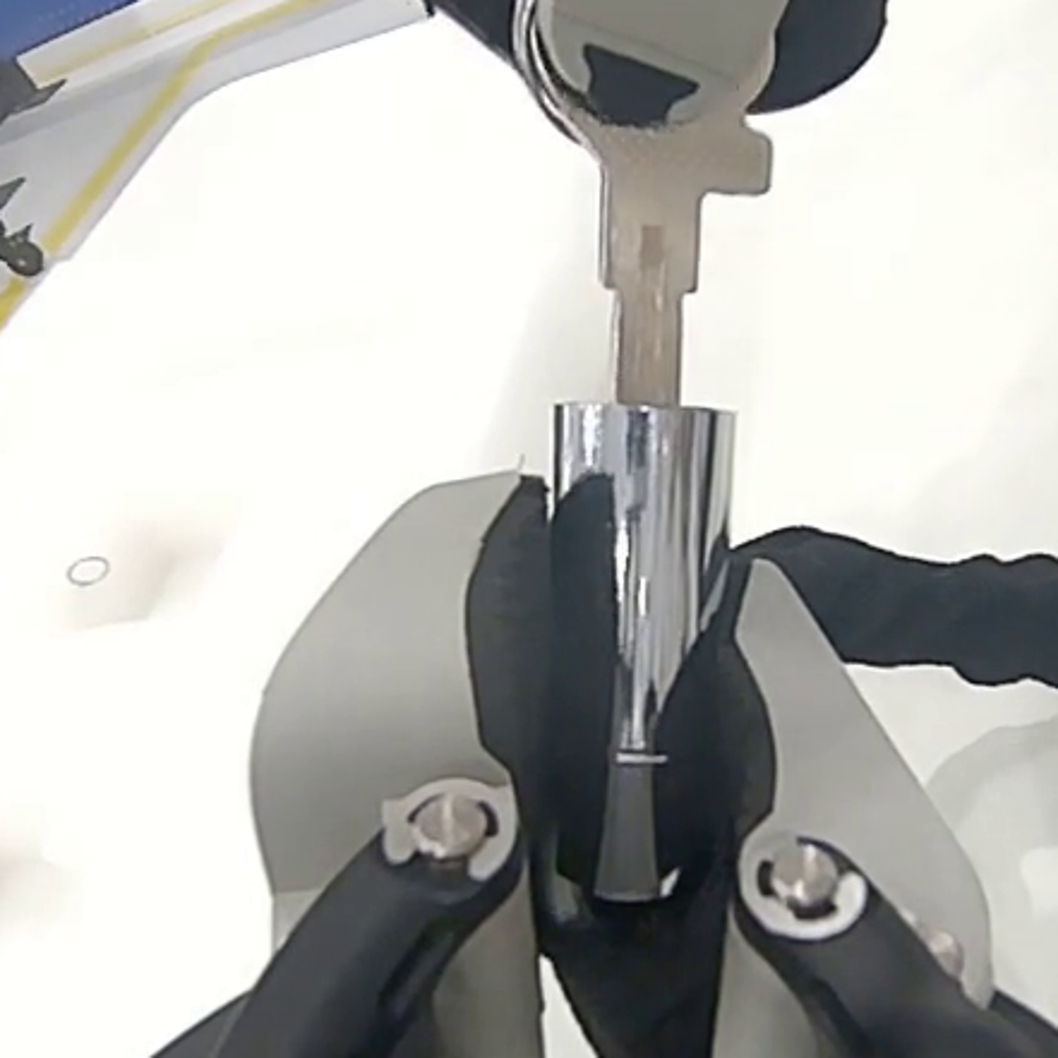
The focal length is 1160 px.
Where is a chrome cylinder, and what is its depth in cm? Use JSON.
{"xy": [639, 485], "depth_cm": 11.0}
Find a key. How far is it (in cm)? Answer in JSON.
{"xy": [660, 176], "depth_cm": 11.0}
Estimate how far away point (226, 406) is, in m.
0.32
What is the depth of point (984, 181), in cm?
32.9
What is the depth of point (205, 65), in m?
3.01
